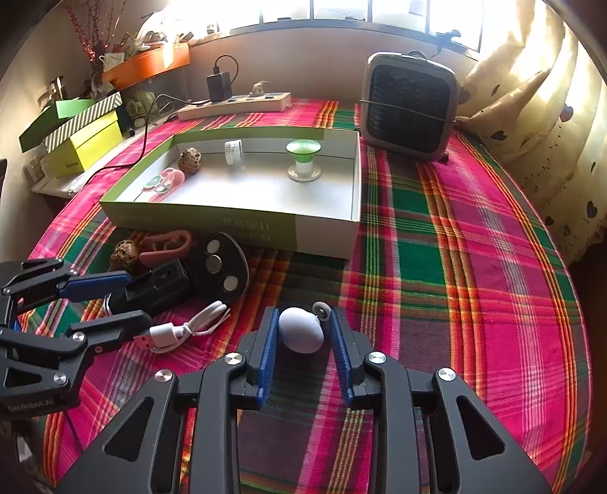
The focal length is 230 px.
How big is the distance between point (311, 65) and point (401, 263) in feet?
1.820

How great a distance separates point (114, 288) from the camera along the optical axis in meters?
0.123

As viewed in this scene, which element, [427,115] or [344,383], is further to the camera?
[427,115]

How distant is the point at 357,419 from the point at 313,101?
1.789ft

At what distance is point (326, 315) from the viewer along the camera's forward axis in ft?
0.393

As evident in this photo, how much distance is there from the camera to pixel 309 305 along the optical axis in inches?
5.41

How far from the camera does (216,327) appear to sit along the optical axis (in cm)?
12.8

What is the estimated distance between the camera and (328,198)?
0.650 feet

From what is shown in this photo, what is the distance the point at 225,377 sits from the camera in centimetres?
6.8

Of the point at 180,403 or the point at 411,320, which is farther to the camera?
the point at 411,320

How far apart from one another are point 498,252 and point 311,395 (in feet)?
0.654

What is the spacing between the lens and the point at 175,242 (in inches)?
5.97

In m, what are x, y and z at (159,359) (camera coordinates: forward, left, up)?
(0.113, 0.086, -0.064)

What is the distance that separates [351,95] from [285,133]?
1.241 feet

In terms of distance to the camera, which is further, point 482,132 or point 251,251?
point 482,132

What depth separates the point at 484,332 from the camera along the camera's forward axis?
11.6cm

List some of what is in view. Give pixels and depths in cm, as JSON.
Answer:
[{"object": "small white wheel", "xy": [323, 310], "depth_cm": 12.2}, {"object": "plaid-covered desk", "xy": [474, 266], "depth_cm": 15.1}]

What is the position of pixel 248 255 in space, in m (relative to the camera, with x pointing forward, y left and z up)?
(0.162, 0.038, 0.000)
